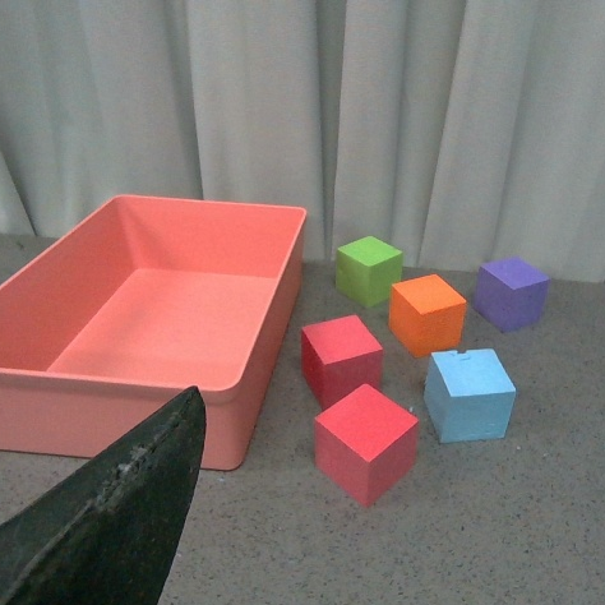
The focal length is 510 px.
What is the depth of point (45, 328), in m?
0.504
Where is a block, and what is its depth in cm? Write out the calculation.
Location: (365, 437)
Edge pixels: (327, 409), (404, 473)
Size in pixels = √((404 - 327)² + (473 - 409)²) = 100 px
True size ≈ 8.3 cm
Distance = focal length × true size / size in pixels = 510 × 8.3 / 100 = 42.3 cm
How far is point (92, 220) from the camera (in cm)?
58.0
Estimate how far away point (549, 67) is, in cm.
58.2
